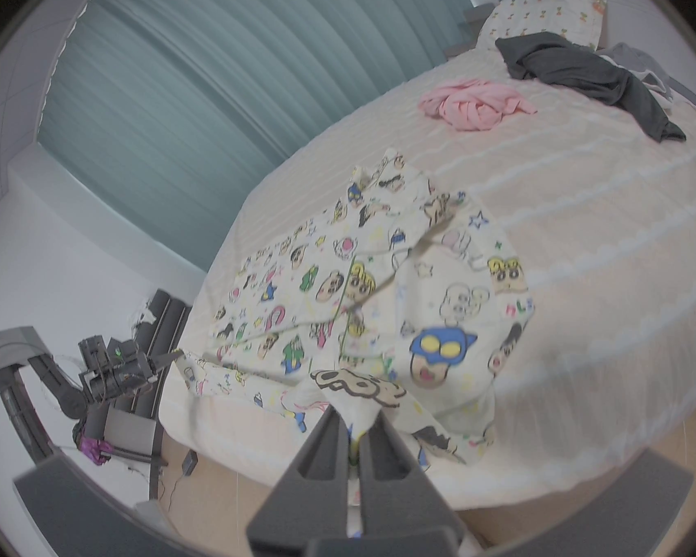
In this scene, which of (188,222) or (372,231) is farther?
(188,222)

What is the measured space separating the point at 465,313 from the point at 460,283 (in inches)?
1.31

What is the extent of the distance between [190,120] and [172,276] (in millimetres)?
1503

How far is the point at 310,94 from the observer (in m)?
1.065

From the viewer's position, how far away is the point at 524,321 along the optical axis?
0.138 meters

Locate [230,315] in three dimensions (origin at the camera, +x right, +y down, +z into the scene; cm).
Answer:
(-27.1, 8.4, 44.6)

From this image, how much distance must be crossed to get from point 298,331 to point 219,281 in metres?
0.547

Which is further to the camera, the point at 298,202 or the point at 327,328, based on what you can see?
the point at 298,202

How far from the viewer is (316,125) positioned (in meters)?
1.224

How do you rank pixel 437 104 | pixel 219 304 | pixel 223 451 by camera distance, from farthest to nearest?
pixel 219 304, pixel 437 104, pixel 223 451

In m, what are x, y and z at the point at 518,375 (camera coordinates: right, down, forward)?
(0.131, 0.072, 0.124)

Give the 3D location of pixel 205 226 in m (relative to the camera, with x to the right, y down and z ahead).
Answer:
(-1.346, -0.503, 1.752)

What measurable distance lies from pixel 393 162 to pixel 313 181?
33.1 cm

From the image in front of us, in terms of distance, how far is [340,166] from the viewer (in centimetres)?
56.5

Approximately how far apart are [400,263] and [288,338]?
188 mm

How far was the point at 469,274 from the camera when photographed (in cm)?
19.1

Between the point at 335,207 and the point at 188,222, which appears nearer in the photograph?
the point at 335,207

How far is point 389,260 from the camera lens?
0.242 metres

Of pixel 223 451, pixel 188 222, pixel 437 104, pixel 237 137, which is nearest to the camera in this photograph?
pixel 223 451

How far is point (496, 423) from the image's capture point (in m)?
0.115

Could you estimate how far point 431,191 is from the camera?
257mm

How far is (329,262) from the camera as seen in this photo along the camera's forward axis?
0.332m

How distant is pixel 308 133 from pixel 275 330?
1425 mm
